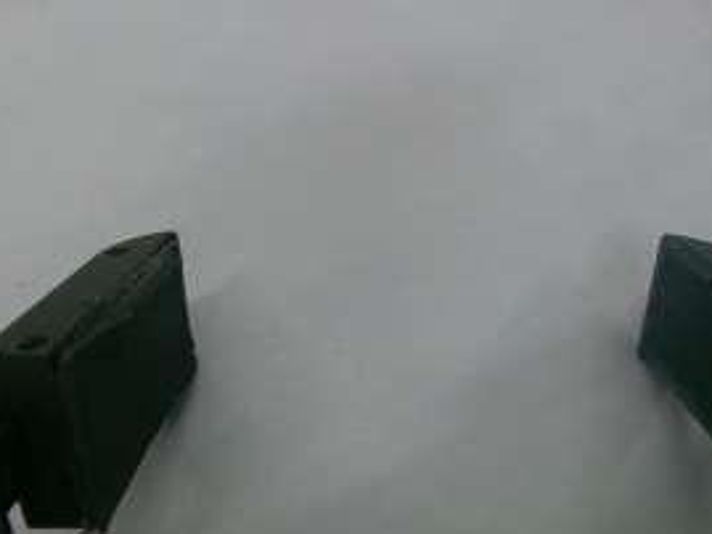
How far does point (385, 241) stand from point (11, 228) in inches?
2.89

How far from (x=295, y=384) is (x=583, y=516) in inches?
2.06

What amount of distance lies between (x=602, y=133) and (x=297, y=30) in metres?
0.07

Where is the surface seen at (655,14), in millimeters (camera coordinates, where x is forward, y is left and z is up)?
(138, -74, 62)

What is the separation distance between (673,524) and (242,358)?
0.253 ft

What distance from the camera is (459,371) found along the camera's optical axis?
0.332ft

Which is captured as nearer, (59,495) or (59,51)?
(59,495)

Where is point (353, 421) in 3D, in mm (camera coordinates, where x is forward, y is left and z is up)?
(98, 0, -26)

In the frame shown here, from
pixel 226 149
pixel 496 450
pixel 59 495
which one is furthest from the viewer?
pixel 226 149

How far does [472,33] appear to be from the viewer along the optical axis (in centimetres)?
13.7

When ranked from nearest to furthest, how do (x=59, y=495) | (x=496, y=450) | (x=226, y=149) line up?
(x=59, y=495), (x=496, y=450), (x=226, y=149)

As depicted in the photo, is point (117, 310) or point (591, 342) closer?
point (117, 310)

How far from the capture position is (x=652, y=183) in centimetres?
11.7

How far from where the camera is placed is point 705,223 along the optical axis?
0.371 ft

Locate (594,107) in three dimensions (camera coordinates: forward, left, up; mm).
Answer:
(127, -53, 36)

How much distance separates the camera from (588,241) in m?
0.11

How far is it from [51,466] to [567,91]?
0.12 metres

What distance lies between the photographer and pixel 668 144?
0.12 m

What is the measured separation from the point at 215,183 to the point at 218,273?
0.02 metres

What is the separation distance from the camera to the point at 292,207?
0.382 ft

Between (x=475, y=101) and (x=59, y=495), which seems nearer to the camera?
(x=59, y=495)

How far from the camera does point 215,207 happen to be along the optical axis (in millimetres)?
117

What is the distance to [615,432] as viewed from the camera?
0.10 metres
